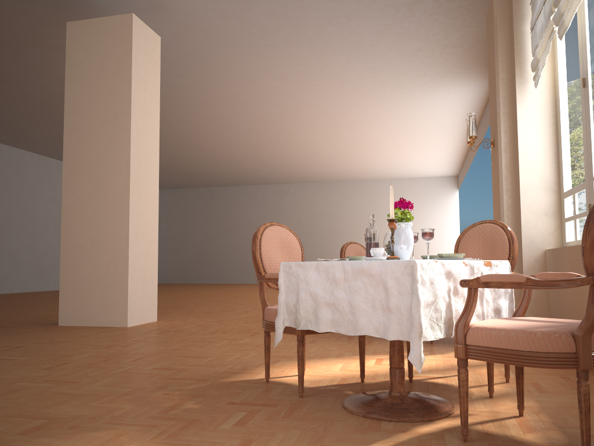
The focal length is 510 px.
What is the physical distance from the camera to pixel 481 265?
2244 mm

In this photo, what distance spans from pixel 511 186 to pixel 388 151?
10.2 m

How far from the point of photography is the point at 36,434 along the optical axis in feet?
6.67

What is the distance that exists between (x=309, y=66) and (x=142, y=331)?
532cm

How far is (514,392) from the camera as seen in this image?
265 cm

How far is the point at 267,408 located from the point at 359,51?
6.80 meters

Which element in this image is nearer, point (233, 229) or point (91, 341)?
point (91, 341)

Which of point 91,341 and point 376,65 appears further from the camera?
point 376,65

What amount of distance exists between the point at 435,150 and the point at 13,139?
11.5m

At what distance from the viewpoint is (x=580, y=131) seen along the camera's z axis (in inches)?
165

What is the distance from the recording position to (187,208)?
2165cm

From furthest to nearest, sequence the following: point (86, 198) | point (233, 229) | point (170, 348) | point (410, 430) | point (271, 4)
point (233, 229) > point (271, 4) > point (86, 198) > point (170, 348) > point (410, 430)

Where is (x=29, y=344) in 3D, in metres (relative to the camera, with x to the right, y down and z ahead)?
(-2.34, 1.00, 4.49)

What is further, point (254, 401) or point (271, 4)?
point (271, 4)

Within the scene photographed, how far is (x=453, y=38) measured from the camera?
758 centimetres

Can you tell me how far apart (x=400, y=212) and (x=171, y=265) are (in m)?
20.2

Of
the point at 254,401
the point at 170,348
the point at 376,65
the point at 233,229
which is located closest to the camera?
the point at 254,401

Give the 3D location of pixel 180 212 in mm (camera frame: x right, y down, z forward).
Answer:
(-4931, -692, 21702)

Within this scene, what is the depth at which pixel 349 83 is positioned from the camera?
9.45 meters

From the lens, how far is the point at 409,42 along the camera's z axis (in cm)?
773

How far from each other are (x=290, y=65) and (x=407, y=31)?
207cm

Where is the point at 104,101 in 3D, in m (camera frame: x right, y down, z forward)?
(-2.25, -1.49, 6.00)

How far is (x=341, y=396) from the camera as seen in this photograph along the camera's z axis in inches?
102
